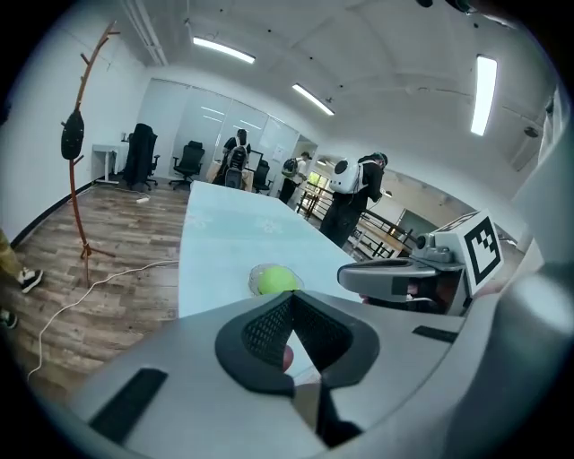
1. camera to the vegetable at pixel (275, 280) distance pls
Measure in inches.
12.8 inches
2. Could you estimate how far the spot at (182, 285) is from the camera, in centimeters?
25.2 centimeters
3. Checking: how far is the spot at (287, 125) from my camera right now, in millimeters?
3632 millimeters
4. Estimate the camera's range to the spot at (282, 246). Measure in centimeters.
58.2 centimeters
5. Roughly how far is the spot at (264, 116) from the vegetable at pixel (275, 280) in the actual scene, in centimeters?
437.0 centimeters
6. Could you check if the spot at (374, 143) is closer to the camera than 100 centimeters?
no
